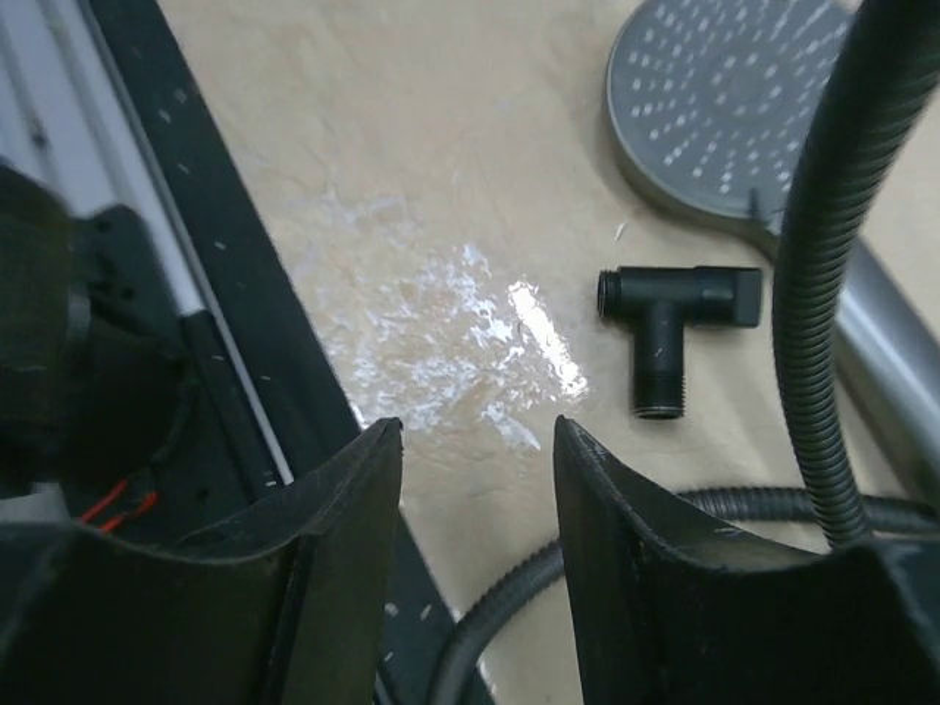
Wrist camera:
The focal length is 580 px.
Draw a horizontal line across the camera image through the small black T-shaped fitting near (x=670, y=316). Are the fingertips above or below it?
below

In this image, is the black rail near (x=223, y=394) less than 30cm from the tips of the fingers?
yep

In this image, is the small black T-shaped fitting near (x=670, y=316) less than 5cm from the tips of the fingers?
nope

